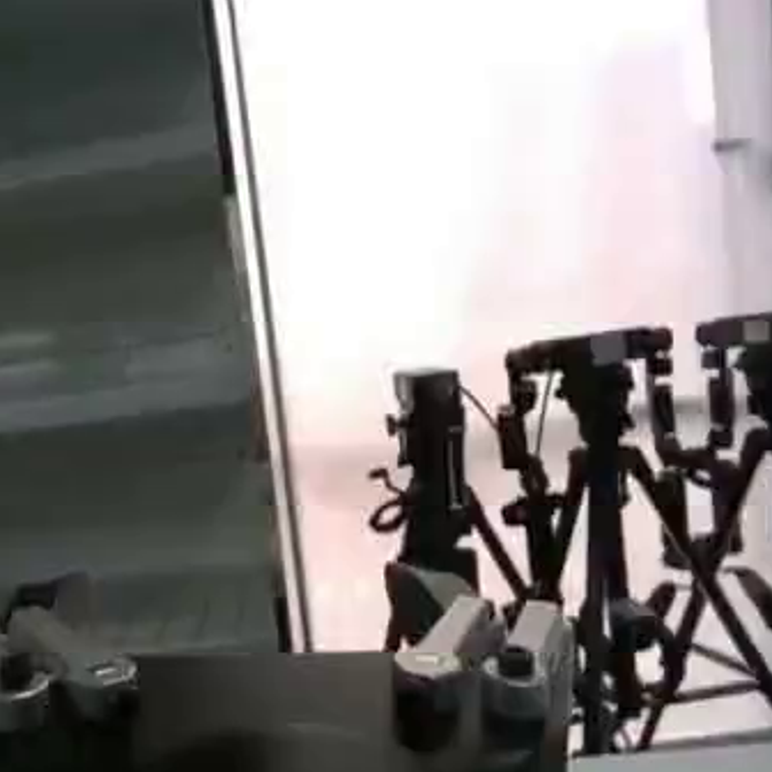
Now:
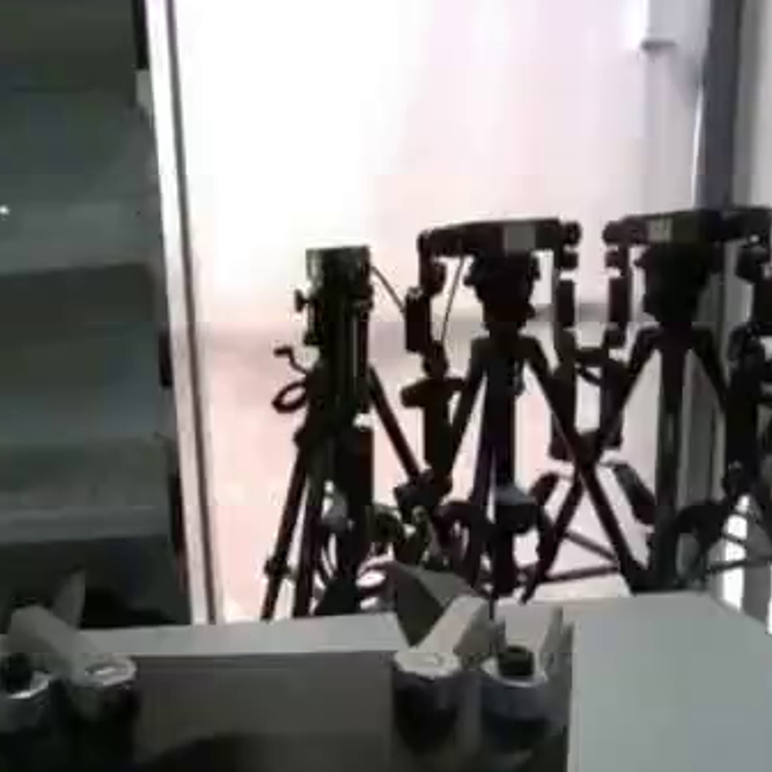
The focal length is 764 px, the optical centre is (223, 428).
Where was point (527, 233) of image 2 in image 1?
[616, 343]
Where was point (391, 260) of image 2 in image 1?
[481, 382]
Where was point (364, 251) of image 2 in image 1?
[453, 375]
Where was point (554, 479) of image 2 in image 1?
[672, 589]
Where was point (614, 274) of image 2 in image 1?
[712, 374]
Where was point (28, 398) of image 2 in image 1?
[131, 528]
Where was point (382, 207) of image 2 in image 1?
[464, 324]
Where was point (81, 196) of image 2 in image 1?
[175, 335]
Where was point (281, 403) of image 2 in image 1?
[378, 522]
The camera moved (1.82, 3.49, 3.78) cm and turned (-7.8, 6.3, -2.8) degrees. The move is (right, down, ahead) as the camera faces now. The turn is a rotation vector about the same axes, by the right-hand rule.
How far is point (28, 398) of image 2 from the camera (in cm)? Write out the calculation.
In image 1: (131, 528)
Lens distortion: small
With the camera's turn undone = (131, 528) rotated by (7.8, -6.3, 2.8) degrees = (43, 418)
Parallax in y = 418 − 398 = 20 px
Pixels from centre = 418 − 428 = -10 px
Depth = (focal length × move down − pixels from centre × move ahead) ÷ parallax = (764 × 3.49 − (-10) × 3.78) ÷ 20 = (2666.36 − (-37.8)) ÷ 20 = 2704.16 ÷ 20 = 135.2 cm
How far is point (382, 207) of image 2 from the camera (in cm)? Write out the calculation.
In image 1: (464, 324)
Lens distortion: small
With the camera's turn undone = (464, 324) rotated by (7.8, -6.3, 2.8) degrees = (387, 230)
Parallax in y = 230 − 207 = 23 px
Pixels from centre = 230 − 428 = -198 px
Depth = (focal length × move down − pixels from centre × move ahead) ÷ parallax = (764 × 3.49 − (-198) × 3.78) ÷ 23 = (2666.36 − (-748.44)) ÷ 23 = 3414.8 ÷ 23 = 148.5 cm
